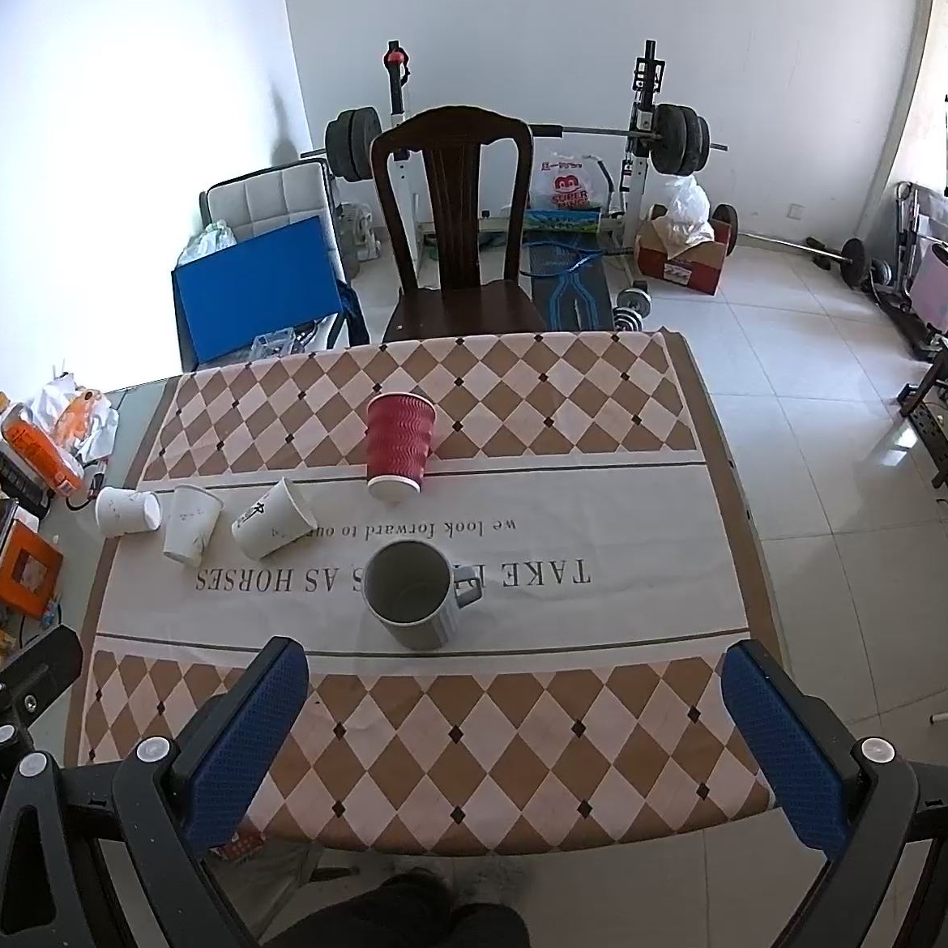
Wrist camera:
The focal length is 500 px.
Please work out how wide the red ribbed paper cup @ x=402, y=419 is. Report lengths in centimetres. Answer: It's about 7.8 cm across.
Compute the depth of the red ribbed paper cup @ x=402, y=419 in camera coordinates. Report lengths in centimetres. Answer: Approximately 57.7 cm.
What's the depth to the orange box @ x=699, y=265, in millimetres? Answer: Its depth is about 1957 mm.
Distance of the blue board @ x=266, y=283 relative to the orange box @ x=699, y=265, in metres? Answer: Looks like 1.774 m.
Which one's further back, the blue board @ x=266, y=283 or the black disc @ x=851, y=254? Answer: The black disc is further away.
